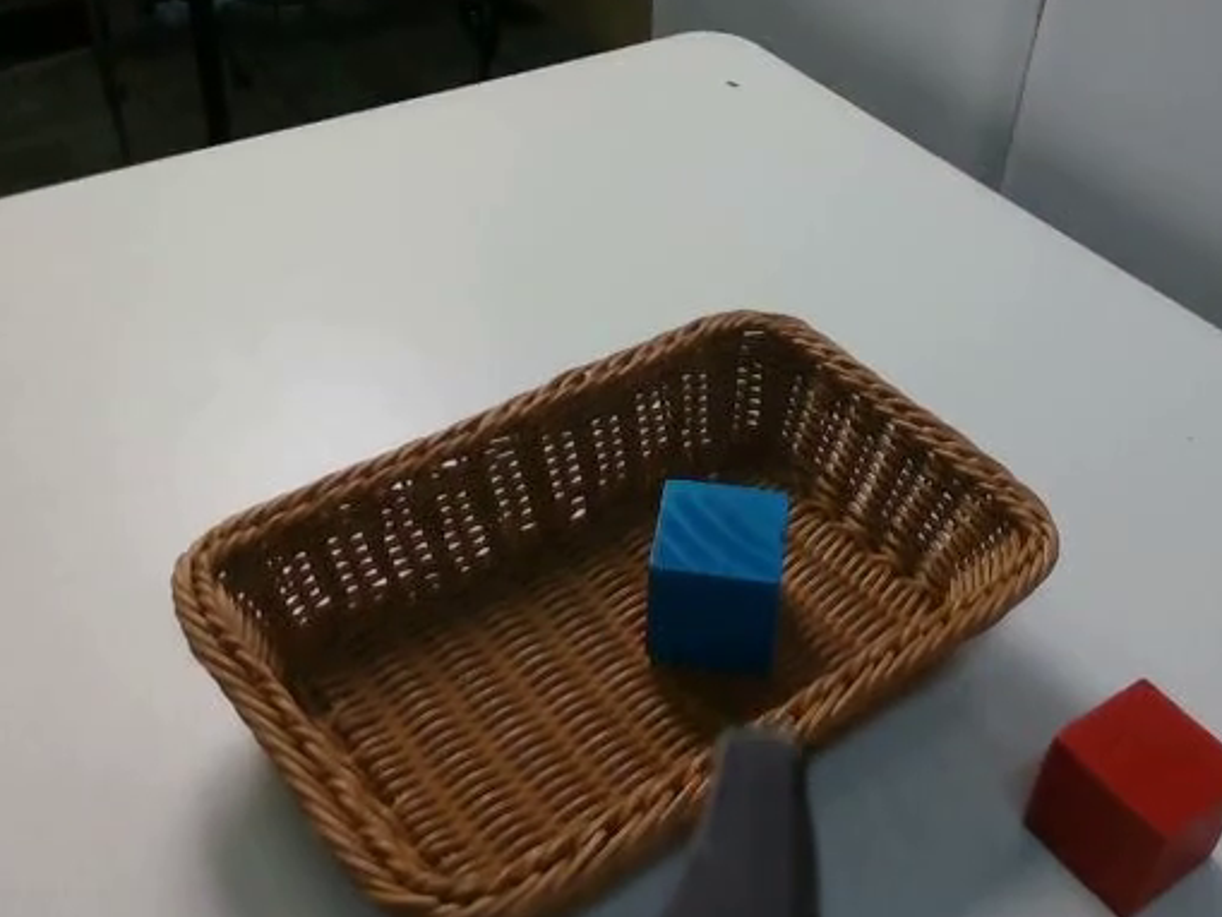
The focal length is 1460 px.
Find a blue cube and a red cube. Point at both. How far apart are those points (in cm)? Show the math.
Blue cube: at (719, 572), depth ≈ 53.2 cm
Red cube: at (1136, 793), depth ≈ 48.8 cm
Difference in the image plane ≈ 15.3 cm
Depth difference = 53.2 - 48.8 = 4.4 cm
Straight-line distance = √(difference in the image plane² + depth difference²) = √(15.3² + 4.4²) = 15.9 cm
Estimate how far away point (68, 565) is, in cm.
60.2
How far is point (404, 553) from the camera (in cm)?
57.8
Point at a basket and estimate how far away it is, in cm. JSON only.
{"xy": [207, 603], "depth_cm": 50.3}
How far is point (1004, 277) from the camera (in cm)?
82.3
